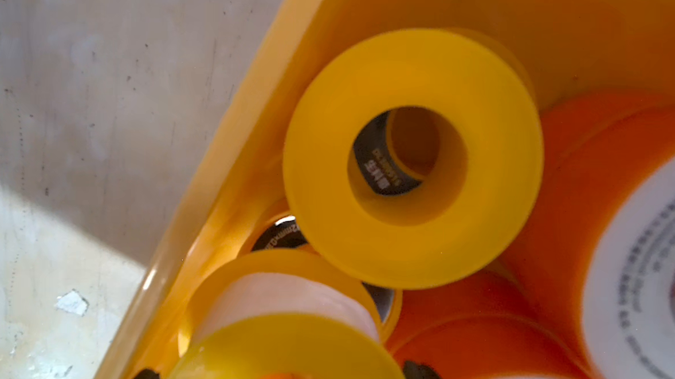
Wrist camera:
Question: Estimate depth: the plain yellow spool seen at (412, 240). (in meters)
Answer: ~0.096 meters.

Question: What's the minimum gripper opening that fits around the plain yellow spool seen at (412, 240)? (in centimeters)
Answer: ~6.0 centimeters.

